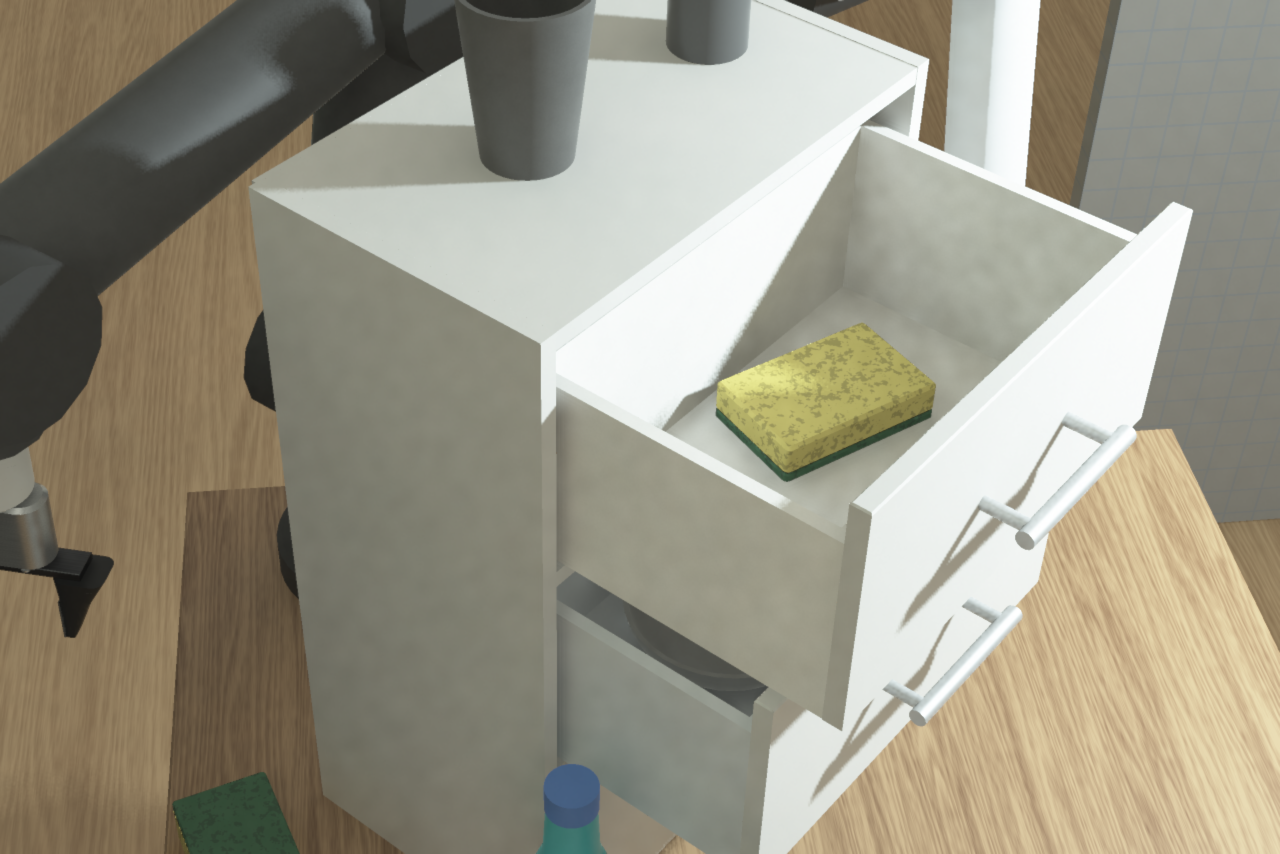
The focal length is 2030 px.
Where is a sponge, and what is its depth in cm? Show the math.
Position in the image: (824, 401)
Edges: (739, 438), (910, 362)
Apparent size = sqrt((910 - 739)^2 + (438 - 362)^2) = 187 px
Real size: about 10.9 cm
Depth = focal length * real size / apparent size = 2030 * 10.9 / 187 = 118.3 cm
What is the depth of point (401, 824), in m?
1.31
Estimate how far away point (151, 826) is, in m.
2.43
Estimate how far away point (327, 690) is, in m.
1.27
